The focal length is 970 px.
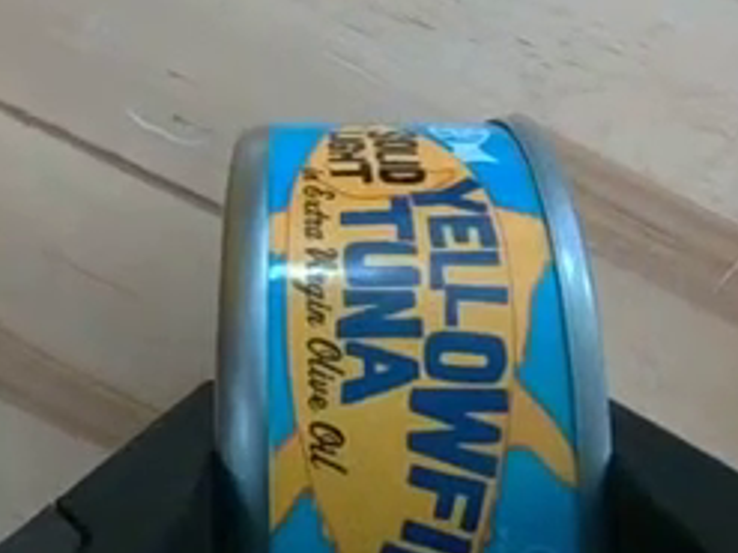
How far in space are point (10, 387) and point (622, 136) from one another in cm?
12.1

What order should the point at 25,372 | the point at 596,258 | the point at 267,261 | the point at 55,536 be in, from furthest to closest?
the point at 596,258 → the point at 25,372 → the point at 267,261 → the point at 55,536

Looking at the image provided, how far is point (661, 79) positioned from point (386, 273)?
4.94 inches

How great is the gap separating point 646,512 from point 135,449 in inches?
1.68

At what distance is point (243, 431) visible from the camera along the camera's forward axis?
8.2 centimetres

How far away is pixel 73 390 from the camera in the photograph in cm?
15.9

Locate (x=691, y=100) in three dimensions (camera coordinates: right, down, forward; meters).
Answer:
(0.063, -0.035, 0.194)

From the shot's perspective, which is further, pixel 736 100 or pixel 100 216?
pixel 736 100

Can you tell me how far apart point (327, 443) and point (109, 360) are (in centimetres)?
9.0

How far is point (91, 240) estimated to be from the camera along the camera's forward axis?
16.4 cm

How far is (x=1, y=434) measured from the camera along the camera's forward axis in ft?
0.510

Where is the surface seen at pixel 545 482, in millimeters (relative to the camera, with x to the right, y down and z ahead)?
(15, 17, 83)

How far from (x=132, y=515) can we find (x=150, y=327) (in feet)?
0.310

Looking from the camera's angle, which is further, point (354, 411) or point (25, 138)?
point (25, 138)

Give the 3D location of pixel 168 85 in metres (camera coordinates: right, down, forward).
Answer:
(-0.036, -0.034, 0.171)

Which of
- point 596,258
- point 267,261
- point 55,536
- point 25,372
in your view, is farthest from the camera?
point 596,258

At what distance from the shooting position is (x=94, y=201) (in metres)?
0.165

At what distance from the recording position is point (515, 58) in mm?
187

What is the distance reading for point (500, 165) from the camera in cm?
9.7

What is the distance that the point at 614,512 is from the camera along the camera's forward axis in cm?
8.3

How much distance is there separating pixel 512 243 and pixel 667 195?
0.109 metres

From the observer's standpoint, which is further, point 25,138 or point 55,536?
point 25,138

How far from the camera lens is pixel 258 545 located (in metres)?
0.080
